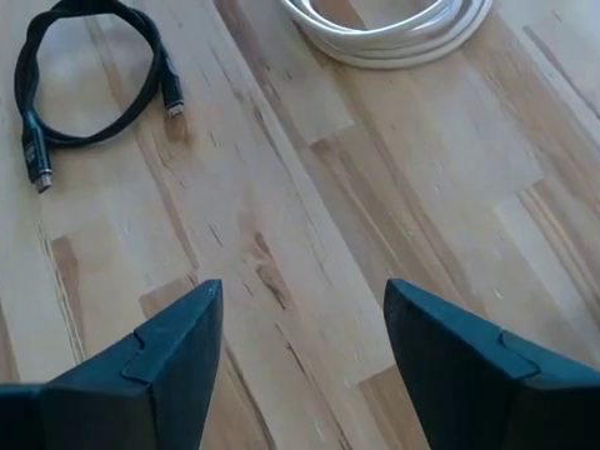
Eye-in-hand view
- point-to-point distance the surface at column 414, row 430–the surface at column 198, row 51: 11.3 in
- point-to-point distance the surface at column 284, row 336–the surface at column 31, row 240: 7.3 in
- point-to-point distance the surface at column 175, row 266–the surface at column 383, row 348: 5.4 in
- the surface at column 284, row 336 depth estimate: 9.5 in
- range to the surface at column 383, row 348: 9.3 in
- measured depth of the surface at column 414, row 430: 8.8 in
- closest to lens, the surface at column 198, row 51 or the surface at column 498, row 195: the surface at column 498, row 195
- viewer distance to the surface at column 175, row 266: 10.1 in
